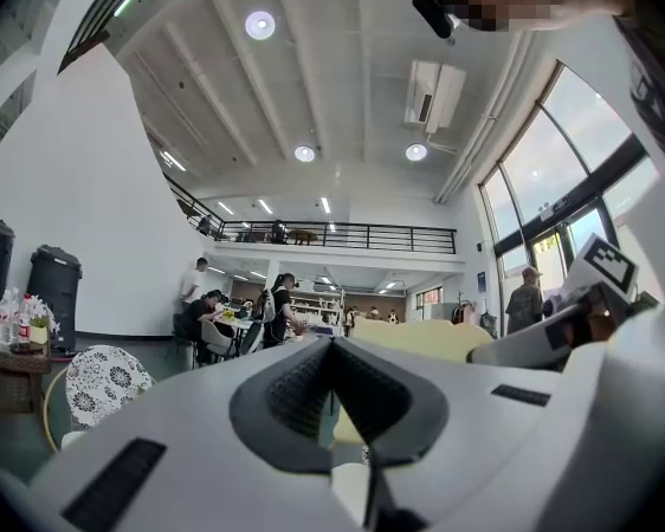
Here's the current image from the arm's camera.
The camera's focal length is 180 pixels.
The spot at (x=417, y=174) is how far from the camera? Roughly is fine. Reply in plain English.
From the viewpoint of this photo, the spot at (x=417, y=174) is 5.1 m away.

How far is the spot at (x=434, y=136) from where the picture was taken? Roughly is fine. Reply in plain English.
Seen from the camera, the spot at (x=434, y=136) lies at a depth of 3.7 m.

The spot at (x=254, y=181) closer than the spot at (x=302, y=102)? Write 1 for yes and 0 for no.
0

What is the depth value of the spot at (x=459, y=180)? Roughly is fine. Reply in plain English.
From the viewpoint of this photo, the spot at (x=459, y=180) is 3.8 m away.

